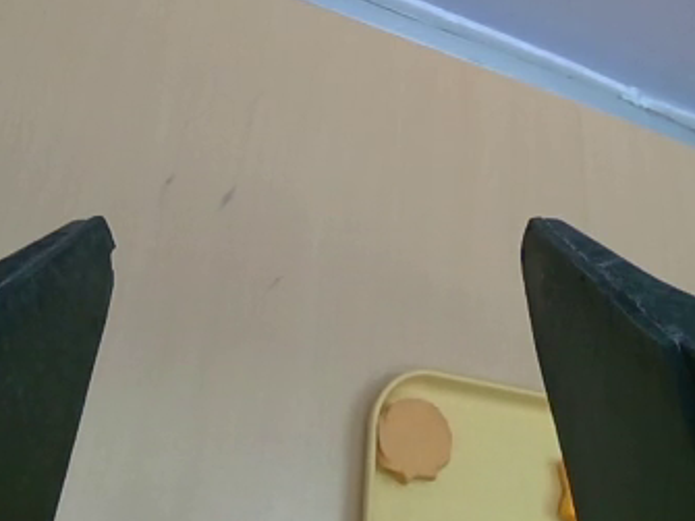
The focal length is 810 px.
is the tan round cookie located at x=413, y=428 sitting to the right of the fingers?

Yes.

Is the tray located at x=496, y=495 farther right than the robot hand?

Yes.

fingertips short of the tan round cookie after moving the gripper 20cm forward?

No.

